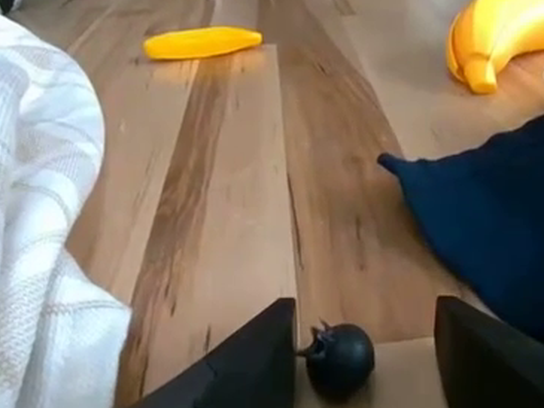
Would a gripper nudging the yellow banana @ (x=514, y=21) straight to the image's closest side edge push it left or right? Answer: right
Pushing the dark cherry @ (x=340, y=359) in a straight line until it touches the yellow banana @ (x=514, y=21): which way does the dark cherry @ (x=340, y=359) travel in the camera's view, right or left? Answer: right
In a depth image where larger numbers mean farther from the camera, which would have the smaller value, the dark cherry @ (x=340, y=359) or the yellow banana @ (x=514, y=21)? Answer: the dark cherry
